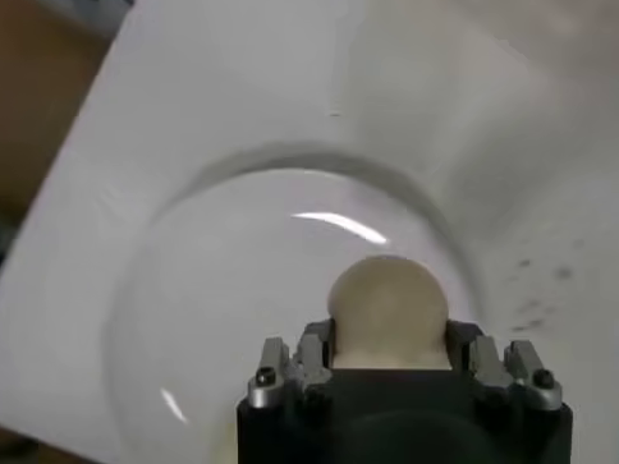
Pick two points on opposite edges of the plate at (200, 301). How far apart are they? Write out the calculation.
Physical size ~ 31.1 cm
Edge pixels: (110, 378), (415, 213)
Apparent size = sqrt((415 - 110)**2 + (378 - 213)**2) = 347 px
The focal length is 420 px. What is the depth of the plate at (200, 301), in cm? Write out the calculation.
Distance = focal length * physical size / apparent size = 420 * 31.1 / 347 = 37.6 cm
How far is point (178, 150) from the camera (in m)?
0.36
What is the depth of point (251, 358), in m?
0.39
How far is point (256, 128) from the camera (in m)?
0.37
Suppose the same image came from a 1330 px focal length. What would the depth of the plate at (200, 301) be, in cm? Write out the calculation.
Distance = focal length * physical size / apparent size = 1330 * 31.1 / 347 = 119.2 cm
